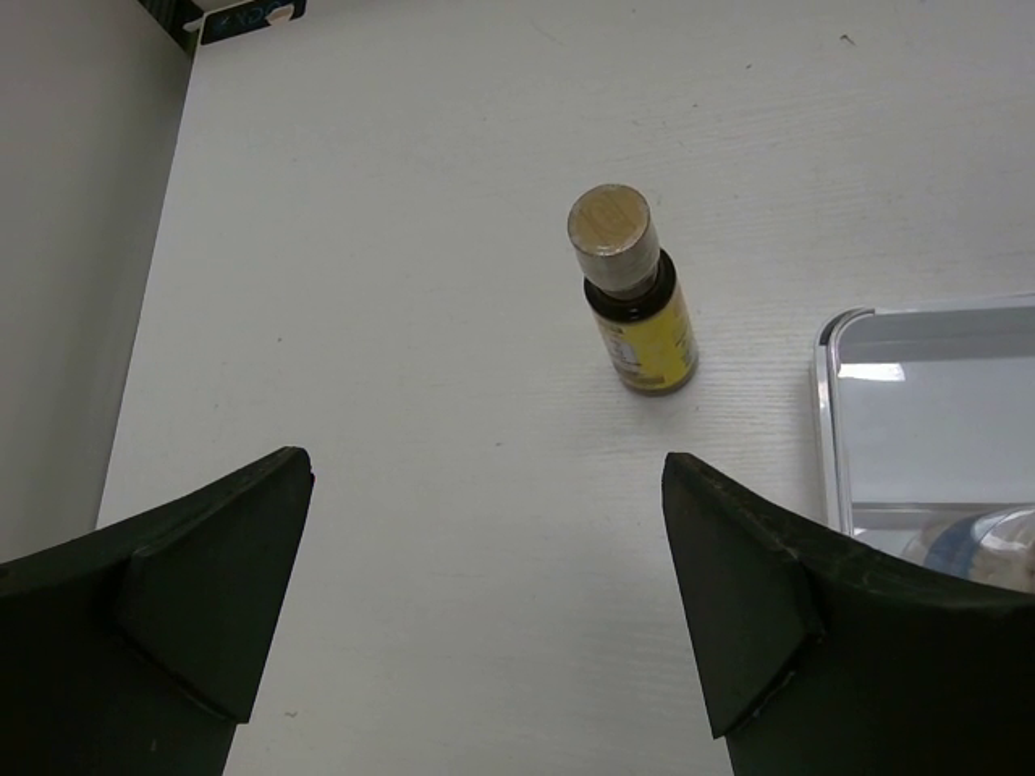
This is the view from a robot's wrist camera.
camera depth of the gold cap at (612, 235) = 20.9 cm
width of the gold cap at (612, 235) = 2.6 cm
